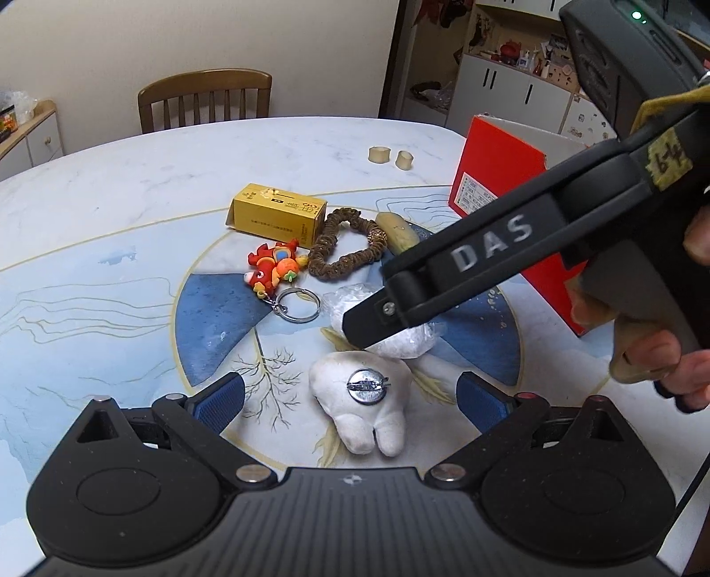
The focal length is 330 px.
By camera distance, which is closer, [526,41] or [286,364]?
[286,364]

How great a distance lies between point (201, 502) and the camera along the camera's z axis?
1.86 inches

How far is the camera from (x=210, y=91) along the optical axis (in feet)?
2.87

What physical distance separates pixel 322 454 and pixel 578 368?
202 mm

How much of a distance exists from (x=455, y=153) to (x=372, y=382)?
0.49 meters

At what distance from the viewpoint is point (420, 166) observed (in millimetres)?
432

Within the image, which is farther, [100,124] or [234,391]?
[100,124]

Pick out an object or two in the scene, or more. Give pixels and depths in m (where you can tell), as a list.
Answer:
- wooden chair (206, 83): 0.847 m
- bag (402, 340)
- metal pin (363, 398): 0.148 m

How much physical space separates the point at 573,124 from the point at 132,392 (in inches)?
89.40

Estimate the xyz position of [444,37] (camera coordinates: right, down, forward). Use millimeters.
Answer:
(858, -2371, 2288)

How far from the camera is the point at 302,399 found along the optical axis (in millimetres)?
171

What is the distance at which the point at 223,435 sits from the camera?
0.484 ft

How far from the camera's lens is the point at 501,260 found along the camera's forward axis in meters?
0.07

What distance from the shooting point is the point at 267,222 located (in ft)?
0.83

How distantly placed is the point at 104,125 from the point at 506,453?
1310mm

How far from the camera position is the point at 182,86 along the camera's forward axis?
2.647 feet

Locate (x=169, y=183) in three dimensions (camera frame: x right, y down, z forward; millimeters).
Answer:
(-203, -125, 317)

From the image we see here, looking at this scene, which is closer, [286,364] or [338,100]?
[286,364]
